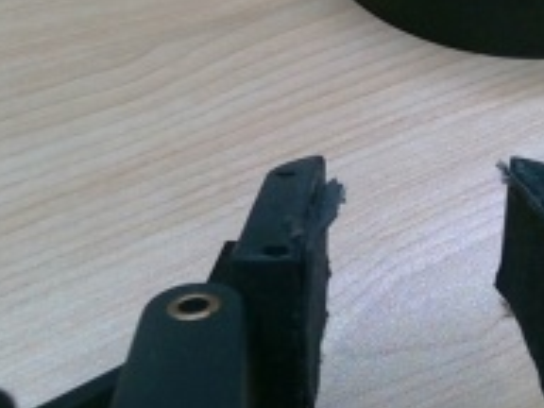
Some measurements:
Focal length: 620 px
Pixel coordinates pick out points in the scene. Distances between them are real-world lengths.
How far do you reckon the spot at pixel <463, 222> is from the spot at pixel <208, 352>? No need to be exact.
12 centimetres

In this image, is the spot at pixel <15, 335> over 10 centimetres away from the camera? Yes or no?
yes

Looking at this photo, is the spot at pixel <208, 352> or the spot at pixel <463, 222> farther from where the picture was taken?
the spot at pixel <463, 222>

Order the spot at pixel <143, 352> and the spot at pixel <222, 38> by distance to the camera: which is closest?
the spot at pixel <143, 352>

Nearer to camera: the spot at pixel <366, 259>, or the spot at pixel <460, 103>?
the spot at pixel <366, 259>

Measure the spot at pixel <222, 38> to the spot at pixel <366, 259>, straight line. No need to be exact.
10 centimetres

Measure the straight-line distance from the spot at pixel <143, 352> to the spot at pixel <460, 103>. No need to be exact.
15 centimetres

